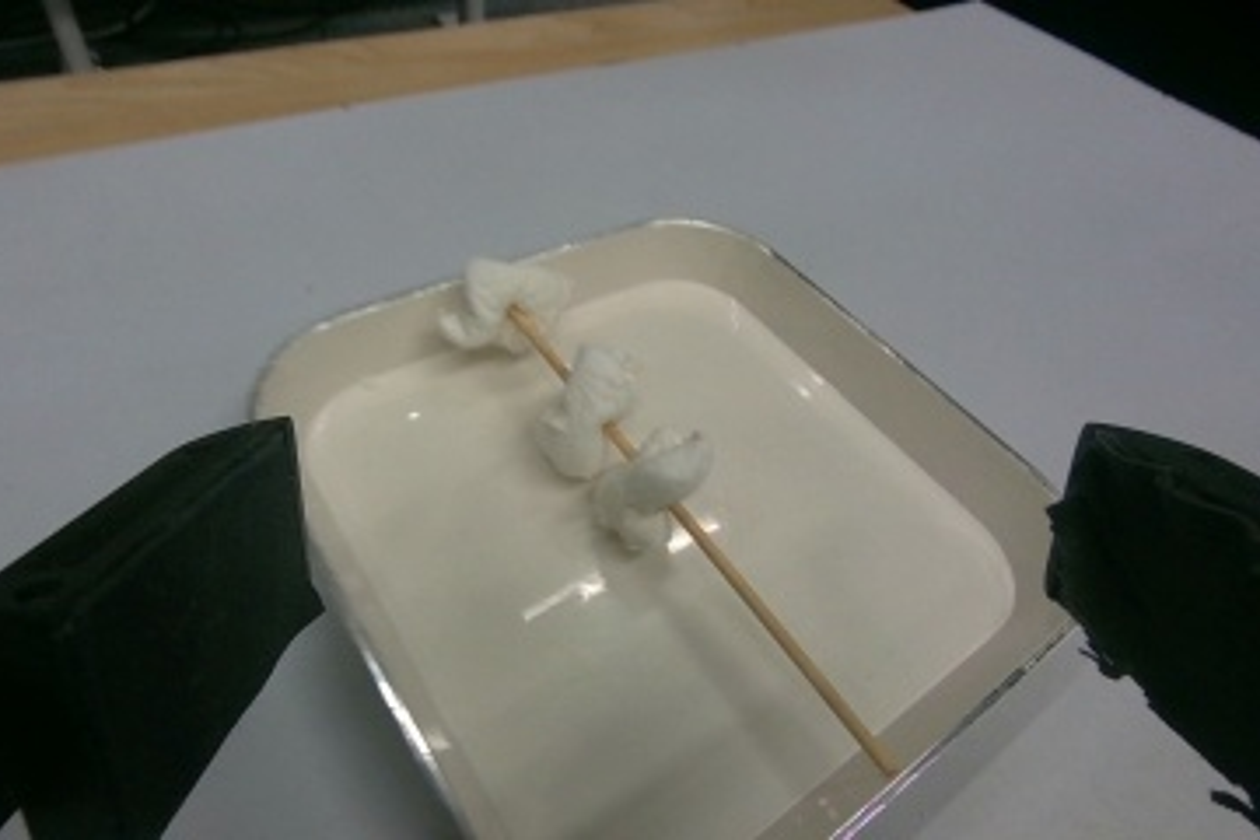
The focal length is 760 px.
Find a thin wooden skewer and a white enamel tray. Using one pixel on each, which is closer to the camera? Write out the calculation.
Thin wooden skewer: pixel (519, 316), depth ≈ 20.1 cm
White enamel tray: pixel (614, 715), depth ≈ 14.7 cm
Compare the depths: 14.7 < 20.1
Closer to the camera: white enamel tray
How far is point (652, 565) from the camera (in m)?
0.170
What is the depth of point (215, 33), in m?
1.548
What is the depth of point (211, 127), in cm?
29.9
